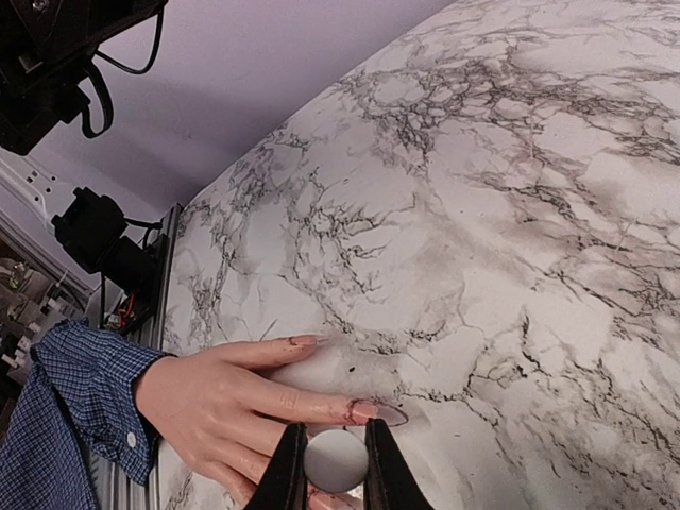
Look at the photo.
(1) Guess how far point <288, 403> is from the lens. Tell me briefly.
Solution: Roughly 0.166m.
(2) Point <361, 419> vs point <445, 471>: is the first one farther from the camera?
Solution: yes
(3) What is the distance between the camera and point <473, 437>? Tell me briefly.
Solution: Looks like 0.126m.
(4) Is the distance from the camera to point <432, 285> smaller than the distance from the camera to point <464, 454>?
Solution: no
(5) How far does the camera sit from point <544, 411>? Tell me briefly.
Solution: The depth is 0.115m.
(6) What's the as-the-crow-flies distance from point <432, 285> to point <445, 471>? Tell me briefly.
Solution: ~0.097m
